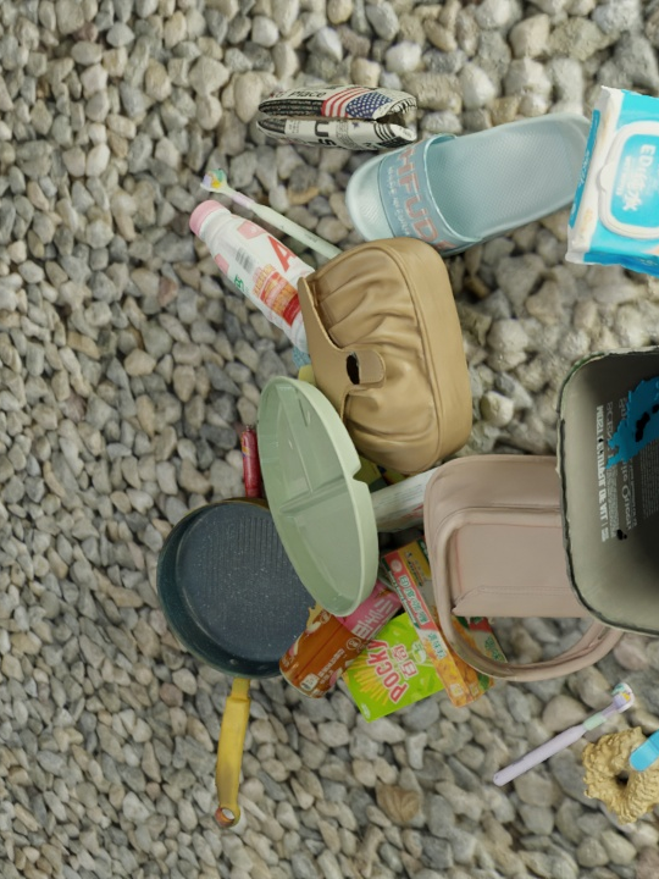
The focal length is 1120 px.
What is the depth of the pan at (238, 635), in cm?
119.0
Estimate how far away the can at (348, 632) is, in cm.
111.6
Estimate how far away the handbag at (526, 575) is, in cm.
96.8
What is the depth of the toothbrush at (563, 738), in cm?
105.5
